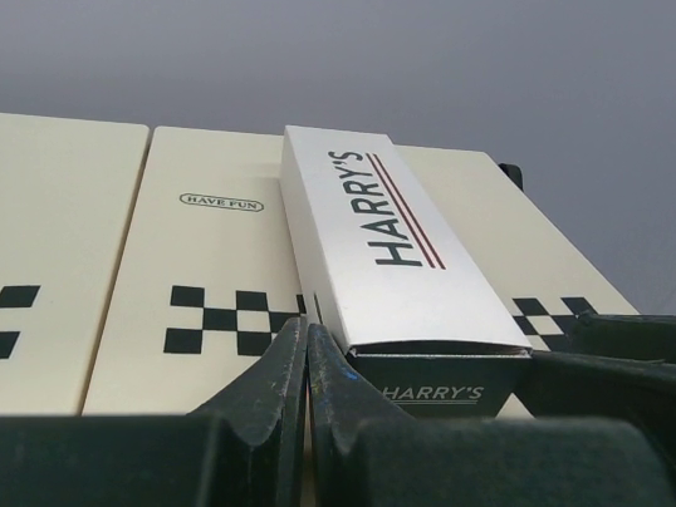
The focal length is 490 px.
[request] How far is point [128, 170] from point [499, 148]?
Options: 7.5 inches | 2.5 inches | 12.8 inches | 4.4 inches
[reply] 12.8 inches
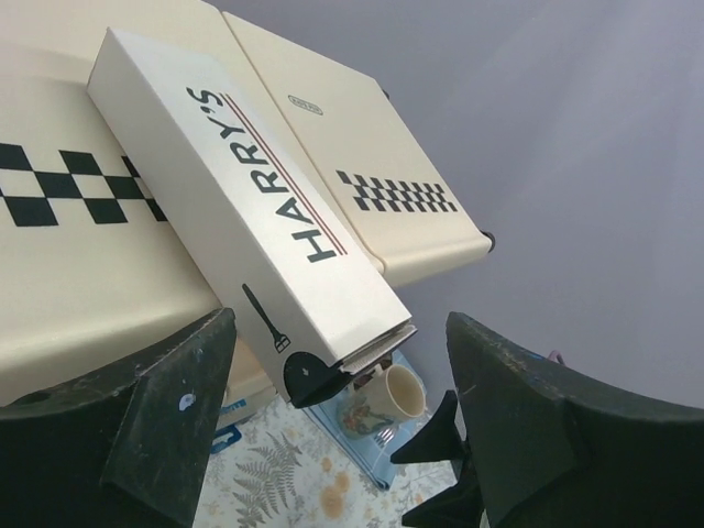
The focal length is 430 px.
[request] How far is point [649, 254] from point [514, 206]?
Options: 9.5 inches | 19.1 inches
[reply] 9.5 inches
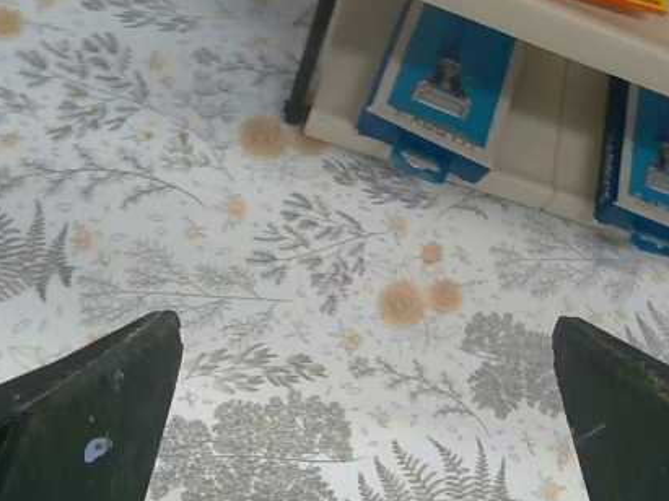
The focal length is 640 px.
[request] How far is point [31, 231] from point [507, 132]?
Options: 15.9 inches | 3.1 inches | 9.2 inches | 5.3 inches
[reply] 15.9 inches
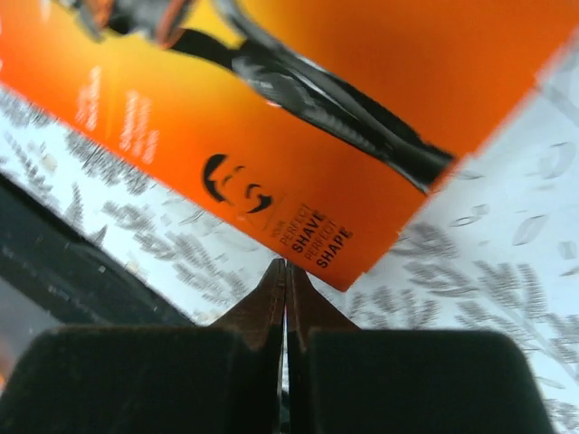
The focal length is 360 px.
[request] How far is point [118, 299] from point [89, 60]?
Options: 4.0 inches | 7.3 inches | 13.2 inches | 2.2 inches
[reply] 7.3 inches
